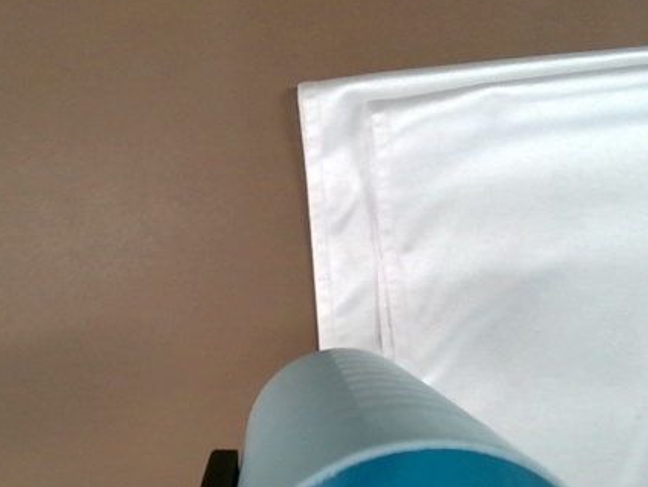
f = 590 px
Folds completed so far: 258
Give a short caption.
Folded white fabric on a brown surface

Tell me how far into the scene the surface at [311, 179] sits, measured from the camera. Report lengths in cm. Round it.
39cm

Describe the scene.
A folded white cloth with a slight sheen lies on a plain brown surface, running off the right side of the view. At the bottom, a rounded pale blue-grey object with a bright blue inside juts into the frame, with a small black part beside it.

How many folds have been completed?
258 folds have been completed so far.

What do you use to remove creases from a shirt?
An iron

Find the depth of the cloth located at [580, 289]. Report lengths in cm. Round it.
41cm

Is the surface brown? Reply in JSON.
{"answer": "yes"}

